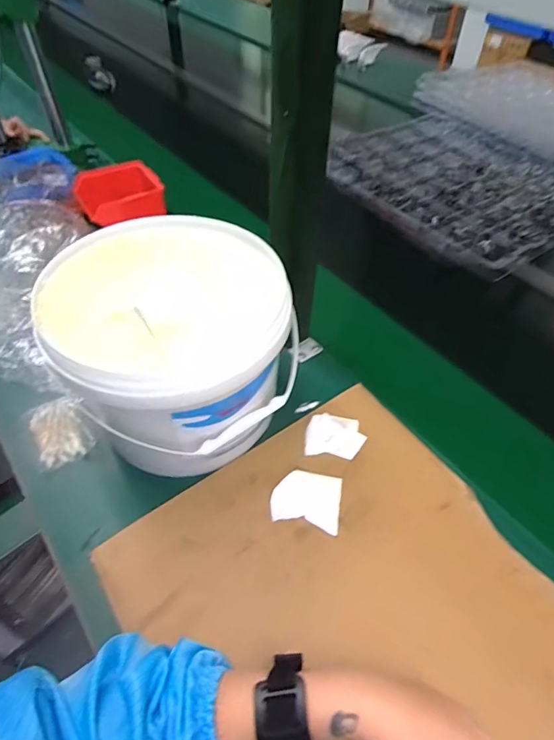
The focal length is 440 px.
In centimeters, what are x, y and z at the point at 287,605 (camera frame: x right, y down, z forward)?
(1.1, 21.6, 40.8)

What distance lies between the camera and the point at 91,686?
32.2cm

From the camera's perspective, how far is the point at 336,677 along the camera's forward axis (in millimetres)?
321

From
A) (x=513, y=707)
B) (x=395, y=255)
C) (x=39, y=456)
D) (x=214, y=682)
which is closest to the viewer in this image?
(x=214, y=682)

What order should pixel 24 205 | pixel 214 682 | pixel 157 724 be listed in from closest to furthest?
pixel 157 724 → pixel 214 682 → pixel 24 205

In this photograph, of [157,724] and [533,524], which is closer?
[157,724]

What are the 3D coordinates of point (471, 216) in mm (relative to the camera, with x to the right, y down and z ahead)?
(382, -299, 829)

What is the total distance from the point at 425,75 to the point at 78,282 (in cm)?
136.6

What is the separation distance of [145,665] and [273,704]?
0.09 metres

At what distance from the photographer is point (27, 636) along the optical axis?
984 mm

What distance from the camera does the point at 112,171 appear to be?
2.696 feet

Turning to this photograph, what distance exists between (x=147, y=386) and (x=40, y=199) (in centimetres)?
52.4

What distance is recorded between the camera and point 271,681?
0.31 m

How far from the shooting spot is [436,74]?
1303 mm

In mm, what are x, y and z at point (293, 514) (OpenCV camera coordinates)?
(18, 149, 456)

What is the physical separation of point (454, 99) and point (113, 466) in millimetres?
1397

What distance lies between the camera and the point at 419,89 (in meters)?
1.29

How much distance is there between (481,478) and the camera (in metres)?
0.61

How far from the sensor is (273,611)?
40.6cm

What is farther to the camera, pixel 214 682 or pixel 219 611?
pixel 219 611

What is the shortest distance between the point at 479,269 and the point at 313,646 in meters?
0.60

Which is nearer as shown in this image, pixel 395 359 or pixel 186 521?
pixel 186 521

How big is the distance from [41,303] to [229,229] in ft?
0.63
